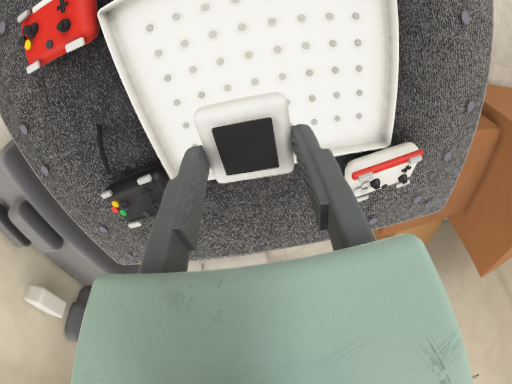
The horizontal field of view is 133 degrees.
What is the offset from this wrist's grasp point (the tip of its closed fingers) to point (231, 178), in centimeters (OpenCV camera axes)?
(-1.0, 2.5, 0.1)

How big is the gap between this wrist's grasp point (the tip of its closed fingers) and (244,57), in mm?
223

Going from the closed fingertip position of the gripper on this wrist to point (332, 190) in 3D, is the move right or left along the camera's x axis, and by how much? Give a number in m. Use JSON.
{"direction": "right", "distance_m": 0.032}

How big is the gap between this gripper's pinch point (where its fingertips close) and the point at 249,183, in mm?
321

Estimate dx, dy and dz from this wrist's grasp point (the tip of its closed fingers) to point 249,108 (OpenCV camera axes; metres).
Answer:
(0.002, -0.008, -0.028)

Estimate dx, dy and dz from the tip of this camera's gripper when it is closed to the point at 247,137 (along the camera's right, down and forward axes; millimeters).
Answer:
(1, 5, -21)

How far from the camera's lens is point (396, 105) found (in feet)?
1.10

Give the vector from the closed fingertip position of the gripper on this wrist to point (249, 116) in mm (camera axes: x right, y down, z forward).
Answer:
(2, -5, -26)

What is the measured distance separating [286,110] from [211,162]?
0.168ft

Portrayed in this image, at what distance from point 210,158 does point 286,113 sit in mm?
49

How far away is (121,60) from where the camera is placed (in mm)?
252

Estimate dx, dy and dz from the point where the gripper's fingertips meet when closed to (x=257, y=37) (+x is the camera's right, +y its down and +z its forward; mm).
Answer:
(7, -187, 130)

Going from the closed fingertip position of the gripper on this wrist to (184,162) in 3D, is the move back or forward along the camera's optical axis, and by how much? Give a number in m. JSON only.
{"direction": "back", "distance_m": 0.022}

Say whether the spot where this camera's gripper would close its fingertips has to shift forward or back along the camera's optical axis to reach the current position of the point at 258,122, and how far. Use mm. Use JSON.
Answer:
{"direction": "back", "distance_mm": 26}

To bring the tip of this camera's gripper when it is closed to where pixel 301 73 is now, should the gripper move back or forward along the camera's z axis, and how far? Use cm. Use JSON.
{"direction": "forward", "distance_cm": 17.0}

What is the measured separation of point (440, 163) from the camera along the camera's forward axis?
16.91 inches

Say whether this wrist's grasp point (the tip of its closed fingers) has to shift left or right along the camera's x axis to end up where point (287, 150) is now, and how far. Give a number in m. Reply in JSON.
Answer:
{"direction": "right", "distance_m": 0.022}

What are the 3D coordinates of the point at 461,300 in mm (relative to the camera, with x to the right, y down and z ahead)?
(1925, 1016, 1240)

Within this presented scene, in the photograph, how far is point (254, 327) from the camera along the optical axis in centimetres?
3.4

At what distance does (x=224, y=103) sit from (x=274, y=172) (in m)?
0.05
